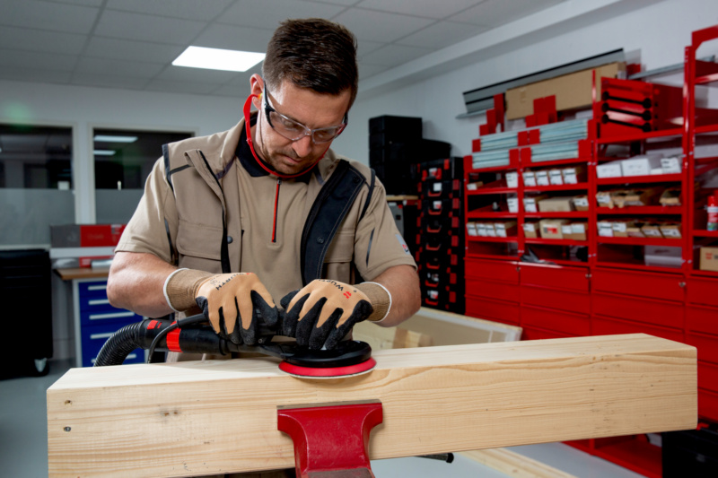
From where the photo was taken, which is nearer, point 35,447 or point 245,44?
point 35,447

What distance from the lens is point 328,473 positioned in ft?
2.23

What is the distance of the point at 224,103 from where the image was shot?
6602mm

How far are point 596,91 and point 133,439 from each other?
131 inches

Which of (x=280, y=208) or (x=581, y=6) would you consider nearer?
(x=280, y=208)

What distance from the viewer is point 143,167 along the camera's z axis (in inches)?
249

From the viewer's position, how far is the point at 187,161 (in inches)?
47.6

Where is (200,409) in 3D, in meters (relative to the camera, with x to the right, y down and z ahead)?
(-0.23, 0.25, 0.75)

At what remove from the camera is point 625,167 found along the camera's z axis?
2.91m

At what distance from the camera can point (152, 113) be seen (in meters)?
6.18

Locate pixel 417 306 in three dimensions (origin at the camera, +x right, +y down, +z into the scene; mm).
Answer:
(141, 162, 1230)

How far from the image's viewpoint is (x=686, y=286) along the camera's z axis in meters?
2.63

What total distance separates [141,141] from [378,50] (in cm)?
335

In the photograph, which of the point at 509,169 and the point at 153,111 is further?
the point at 153,111

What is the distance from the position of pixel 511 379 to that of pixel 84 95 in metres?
6.25

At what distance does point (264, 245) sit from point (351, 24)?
3223 mm

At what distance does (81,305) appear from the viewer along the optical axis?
4395 millimetres

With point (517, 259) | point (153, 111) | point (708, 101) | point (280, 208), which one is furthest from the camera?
point (153, 111)

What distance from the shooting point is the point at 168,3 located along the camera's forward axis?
346 centimetres

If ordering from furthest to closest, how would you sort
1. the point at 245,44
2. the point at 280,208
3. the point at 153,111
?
the point at 153,111
the point at 245,44
the point at 280,208

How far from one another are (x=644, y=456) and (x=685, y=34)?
254cm

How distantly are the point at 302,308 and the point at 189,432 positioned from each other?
0.79ft

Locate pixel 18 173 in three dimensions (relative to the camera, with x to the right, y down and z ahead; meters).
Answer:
(-3.66, -0.70, 5.50)
